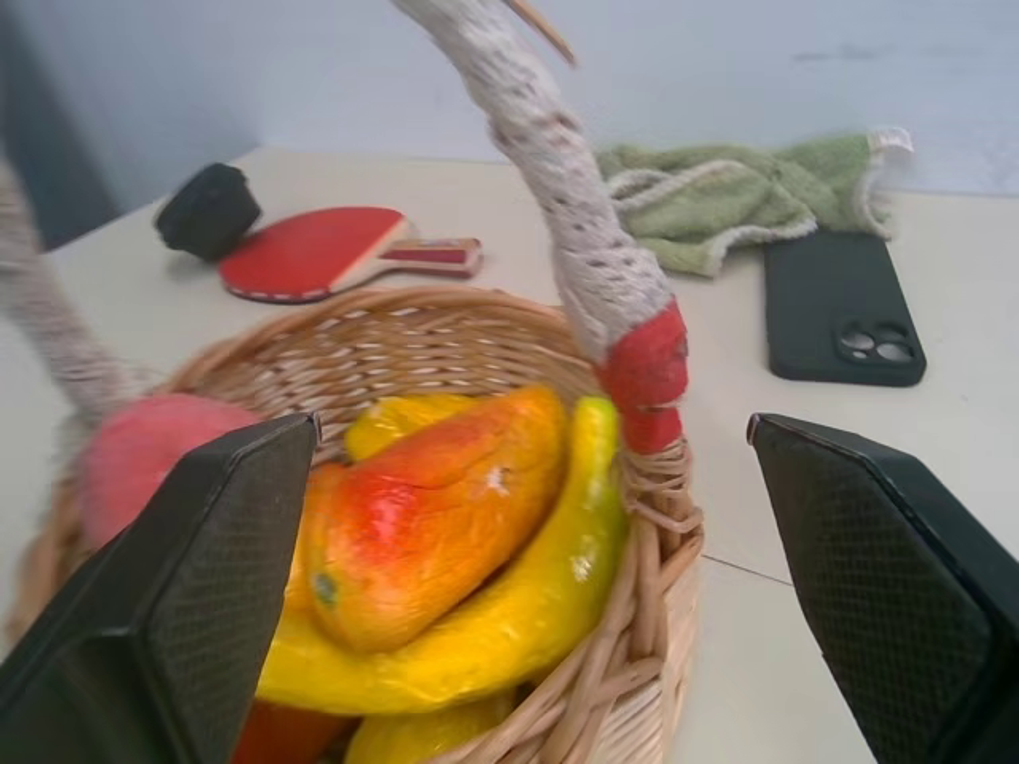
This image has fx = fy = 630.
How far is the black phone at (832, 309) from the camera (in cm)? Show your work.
True size ≈ 7.3 cm
Edges: (766, 311), (906, 307)
Size in pixels = √((906 − 766)² + (311 − 307)²) = 140 px
Depth = focal length × true size / size in pixels = 630 × 7.3 / 140 = 32.9 cm
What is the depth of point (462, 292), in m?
0.27
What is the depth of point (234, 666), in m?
0.07
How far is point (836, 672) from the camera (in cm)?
7.8
